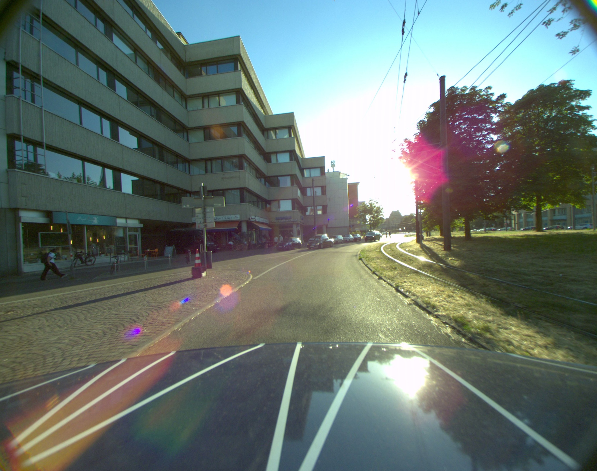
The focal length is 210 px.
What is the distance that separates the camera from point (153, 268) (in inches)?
545

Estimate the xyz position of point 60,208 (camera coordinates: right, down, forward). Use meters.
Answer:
(-14.56, -1.81, 12.78)

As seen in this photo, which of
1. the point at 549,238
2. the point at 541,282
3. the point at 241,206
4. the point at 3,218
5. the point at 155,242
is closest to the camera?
the point at 541,282

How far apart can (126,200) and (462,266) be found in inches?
907

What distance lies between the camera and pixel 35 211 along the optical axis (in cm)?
1163

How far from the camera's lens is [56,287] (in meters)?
9.46

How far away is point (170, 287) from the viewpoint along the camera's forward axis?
25.0ft

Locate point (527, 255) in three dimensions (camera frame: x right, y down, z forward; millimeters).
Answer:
(10382, 796, 9572)

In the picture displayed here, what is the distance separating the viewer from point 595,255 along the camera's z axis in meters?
7.76

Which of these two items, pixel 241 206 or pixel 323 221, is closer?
pixel 241 206

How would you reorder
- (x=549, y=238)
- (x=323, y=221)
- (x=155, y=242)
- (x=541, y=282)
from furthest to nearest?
(x=323, y=221)
(x=155, y=242)
(x=549, y=238)
(x=541, y=282)

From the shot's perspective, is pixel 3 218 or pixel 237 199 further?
pixel 237 199

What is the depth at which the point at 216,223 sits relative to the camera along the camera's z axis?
25331mm

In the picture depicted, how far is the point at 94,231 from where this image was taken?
734 inches

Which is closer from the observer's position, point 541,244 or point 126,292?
point 126,292

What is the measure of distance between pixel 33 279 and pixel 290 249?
1868 centimetres

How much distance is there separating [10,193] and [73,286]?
22.2 ft

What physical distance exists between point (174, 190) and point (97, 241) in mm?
10605

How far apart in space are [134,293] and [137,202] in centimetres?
1465

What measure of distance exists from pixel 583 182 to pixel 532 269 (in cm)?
2525

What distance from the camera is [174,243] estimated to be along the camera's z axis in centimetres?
2202

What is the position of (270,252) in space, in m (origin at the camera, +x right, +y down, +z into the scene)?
(-3.18, 1.60, 22.79)

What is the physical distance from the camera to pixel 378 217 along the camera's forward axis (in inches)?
3054
